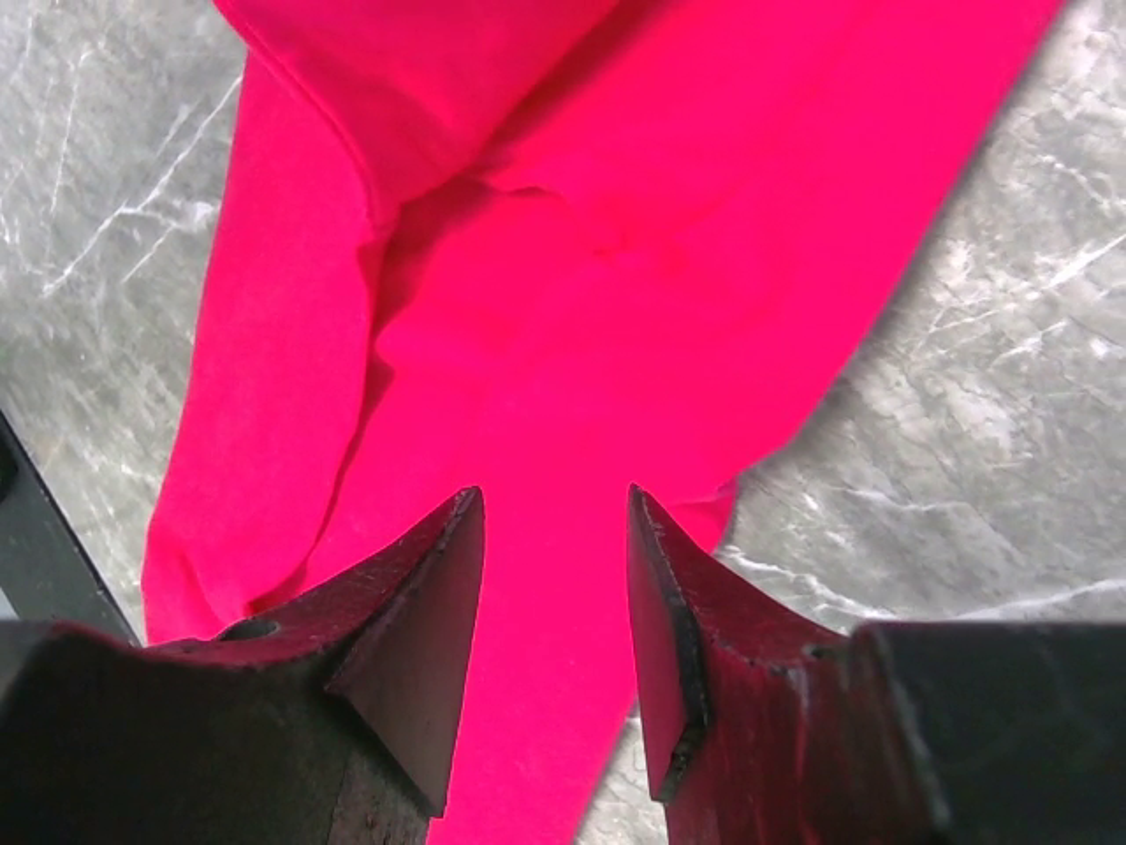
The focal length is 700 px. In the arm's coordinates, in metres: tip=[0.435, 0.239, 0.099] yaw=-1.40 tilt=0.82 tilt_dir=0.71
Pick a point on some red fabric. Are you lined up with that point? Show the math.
Red fabric: at (553, 254)
Going straight down, the gripper lands at: (657, 448)
Offset right in the picture: about -0.041 m
Offset up in the picture: about 0.055 m
Picture right, in the arm's axes = (cos(yaw), sin(yaw)) = (cos(-1.40), sin(-1.40)) = (0.170, -0.985)
Picture up, in the arm's axes = (-sin(yaw), cos(yaw)) = (0.985, 0.170)
Move = offset right * picture right + offset up * picture up = -0.041 * (0.170, -0.985) + 0.055 * (0.985, 0.170) = (0.047, 0.050) m
Target = tip + move = (0.435, 0.239) + (0.047, 0.050) = (0.482, 0.289) m
Distance to move = sqrt(0.047^2 + 0.050^2) = 0.069 m
Lined up (within 0.02 m)? 0.069 >= 0.02, so no
